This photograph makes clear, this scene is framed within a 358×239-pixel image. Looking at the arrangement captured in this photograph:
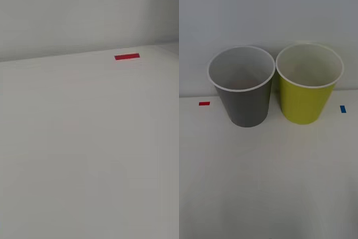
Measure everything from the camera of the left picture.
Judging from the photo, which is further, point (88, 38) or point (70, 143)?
point (88, 38)

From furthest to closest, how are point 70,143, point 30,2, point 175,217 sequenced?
point 30,2 → point 70,143 → point 175,217

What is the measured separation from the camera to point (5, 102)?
0.483 meters

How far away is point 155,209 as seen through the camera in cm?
29.1

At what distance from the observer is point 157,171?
1.084ft

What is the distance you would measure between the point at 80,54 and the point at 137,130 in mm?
264

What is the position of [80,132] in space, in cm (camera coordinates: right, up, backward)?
(-1.2, -1.6, -40.2)

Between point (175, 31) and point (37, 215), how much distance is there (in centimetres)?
44.9

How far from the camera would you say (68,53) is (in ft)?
1.994

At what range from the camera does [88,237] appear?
0.908 ft

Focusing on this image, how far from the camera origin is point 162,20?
1.897 ft

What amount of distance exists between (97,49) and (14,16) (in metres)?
0.161

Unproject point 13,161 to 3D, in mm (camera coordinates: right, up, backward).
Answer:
(-88, -49, -372)

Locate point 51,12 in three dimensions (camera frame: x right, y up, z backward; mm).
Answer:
(-67, 191, -561)

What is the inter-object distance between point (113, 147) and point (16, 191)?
119 mm

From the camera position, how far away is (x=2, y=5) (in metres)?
0.551

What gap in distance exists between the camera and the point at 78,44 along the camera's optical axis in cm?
59.8

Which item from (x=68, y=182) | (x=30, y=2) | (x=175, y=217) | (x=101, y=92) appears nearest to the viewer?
(x=175, y=217)

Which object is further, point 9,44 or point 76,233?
point 9,44

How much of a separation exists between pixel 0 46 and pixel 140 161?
38.2 centimetres

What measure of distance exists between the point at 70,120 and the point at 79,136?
0.131 feet

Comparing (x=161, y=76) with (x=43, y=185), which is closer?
(x=43, y=185)

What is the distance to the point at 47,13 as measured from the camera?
1.842ft
